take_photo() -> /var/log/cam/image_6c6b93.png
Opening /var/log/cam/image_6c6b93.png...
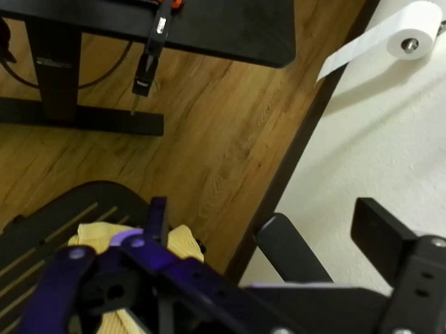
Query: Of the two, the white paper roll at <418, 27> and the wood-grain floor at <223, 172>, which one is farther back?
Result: The wood-grain floor
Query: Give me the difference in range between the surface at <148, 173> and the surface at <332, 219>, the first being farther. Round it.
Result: 0.21 m
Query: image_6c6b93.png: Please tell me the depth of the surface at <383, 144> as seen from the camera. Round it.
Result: 0.92 m
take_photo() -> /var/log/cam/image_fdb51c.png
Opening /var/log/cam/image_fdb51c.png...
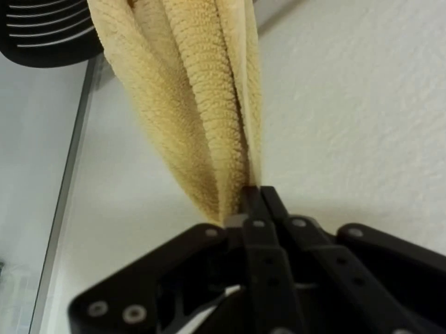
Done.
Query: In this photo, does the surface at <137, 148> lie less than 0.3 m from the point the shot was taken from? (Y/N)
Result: N
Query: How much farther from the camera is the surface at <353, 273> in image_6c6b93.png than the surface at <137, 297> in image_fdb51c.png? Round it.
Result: 0.64 m
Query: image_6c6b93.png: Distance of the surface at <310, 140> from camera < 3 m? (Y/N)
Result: Y
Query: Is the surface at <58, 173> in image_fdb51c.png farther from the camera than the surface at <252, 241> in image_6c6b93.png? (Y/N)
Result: N
